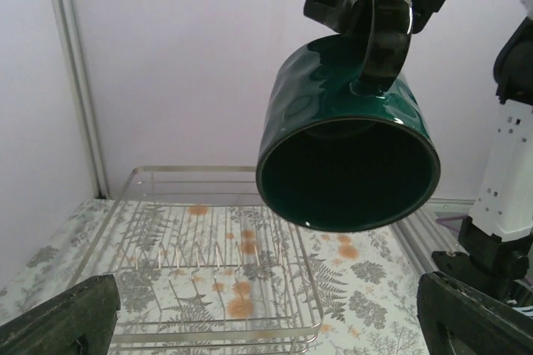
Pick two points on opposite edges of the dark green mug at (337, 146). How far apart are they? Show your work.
Physical span ≈ 10.7 cm
Edges: (300, 48), (369, 228)
Span in pixels = √((369 - 300)² + (228 - 48)²) = 193 px
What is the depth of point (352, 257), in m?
0.623
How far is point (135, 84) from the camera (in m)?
0.691
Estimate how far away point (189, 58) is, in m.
0.668
